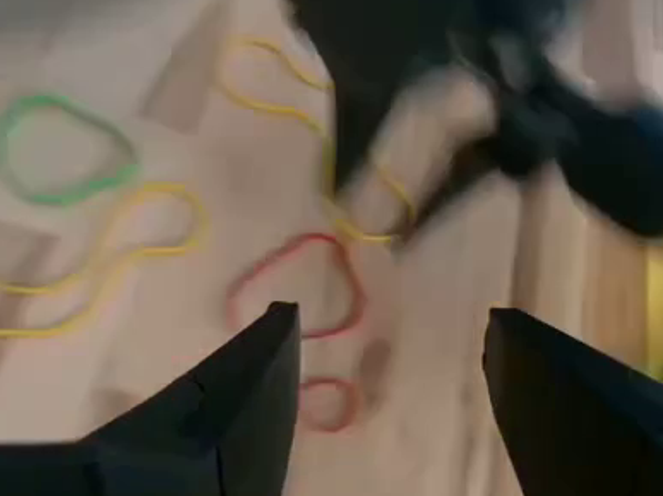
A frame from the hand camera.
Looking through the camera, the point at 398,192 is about 29.8 cm away.
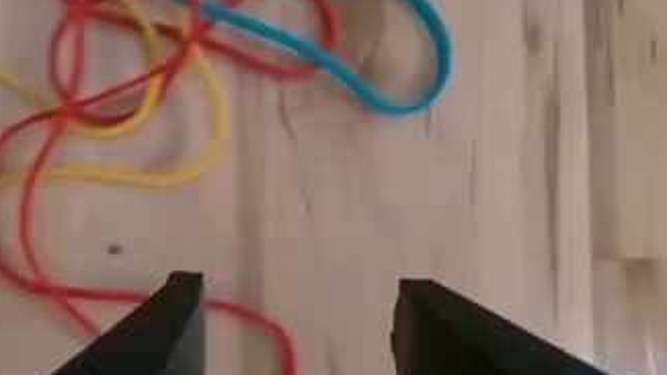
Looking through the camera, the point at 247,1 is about 15.4 cm away.
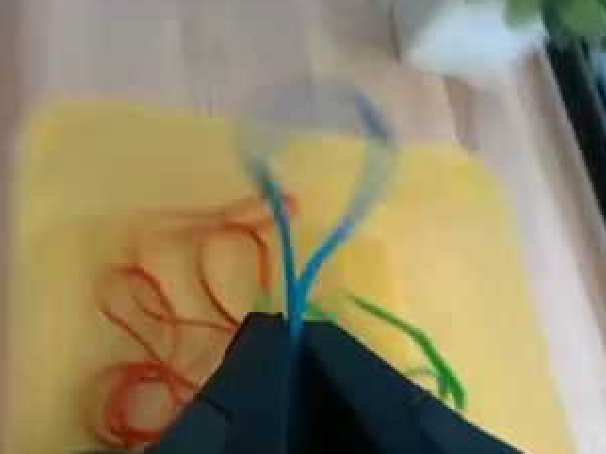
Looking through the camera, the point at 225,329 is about 26.2 cm away.
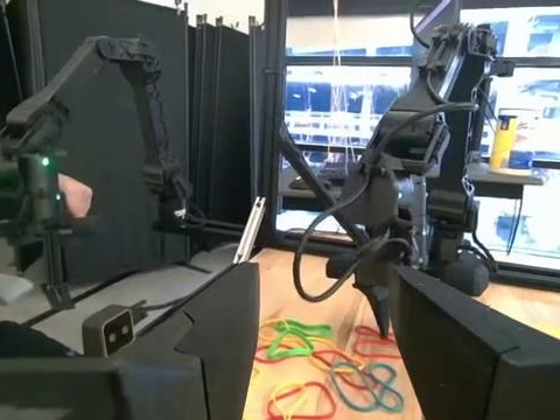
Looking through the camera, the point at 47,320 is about 193.5 cm away.
